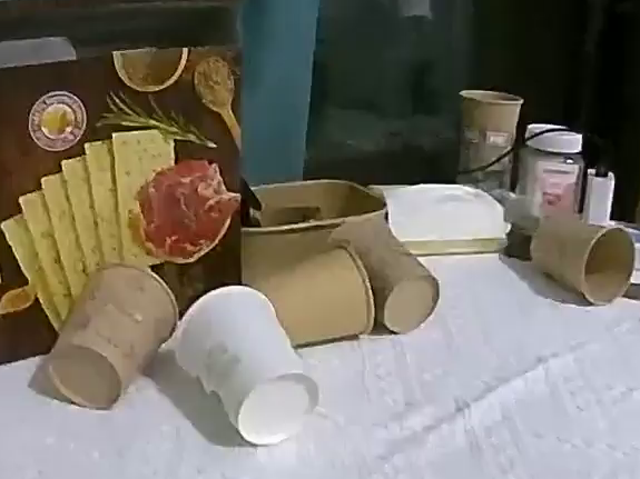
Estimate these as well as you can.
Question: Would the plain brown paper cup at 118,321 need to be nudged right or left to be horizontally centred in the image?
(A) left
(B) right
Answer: B

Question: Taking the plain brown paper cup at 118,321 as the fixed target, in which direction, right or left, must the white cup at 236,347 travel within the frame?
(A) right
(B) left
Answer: B

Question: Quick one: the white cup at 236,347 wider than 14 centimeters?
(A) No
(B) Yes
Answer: A

